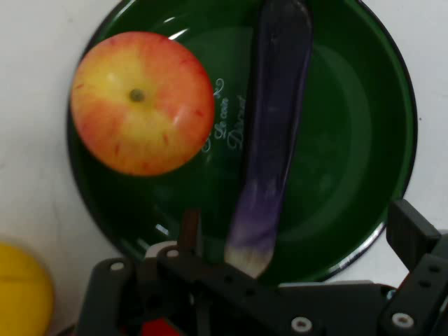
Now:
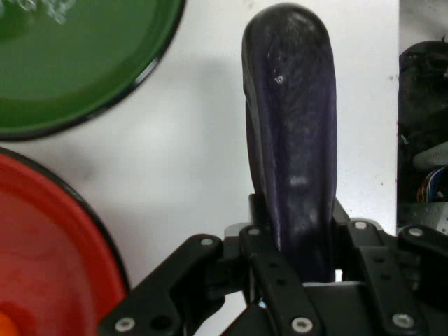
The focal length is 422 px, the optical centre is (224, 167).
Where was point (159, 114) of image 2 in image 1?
[365, 261]
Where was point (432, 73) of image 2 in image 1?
out of view
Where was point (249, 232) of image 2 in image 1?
on the gripper
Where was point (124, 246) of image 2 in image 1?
out of view
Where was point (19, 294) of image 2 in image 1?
out of view
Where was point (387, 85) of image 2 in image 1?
out of view
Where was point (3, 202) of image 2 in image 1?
out of view
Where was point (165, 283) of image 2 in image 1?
on the gripper
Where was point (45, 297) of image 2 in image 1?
out of view
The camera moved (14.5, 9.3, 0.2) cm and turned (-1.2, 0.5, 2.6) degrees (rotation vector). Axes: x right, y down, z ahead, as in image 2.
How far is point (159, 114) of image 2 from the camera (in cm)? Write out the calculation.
Match in image 1: (365, 261)
Lens distortion: small
With the camera's turn undone = (365, 261) rotated by (1.2, -0.5, -2.6) degrees = (364, 245)
Parallax in x = 364 − 159 = 205 px
Pixels from centre = 364 − 224 = 140 px
Depth = (focal length × move right − pixels from centre × move ahead) / parallax = (422 × 14.5 − 140 × 0.2) / 205 = (6119 − 28) / 205 = 6091 / 205 = 29.7 cm
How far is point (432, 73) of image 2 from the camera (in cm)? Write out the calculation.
Match in image 1: out of view, so can't triangulate
Depth by eye ≈ 72.3 cm
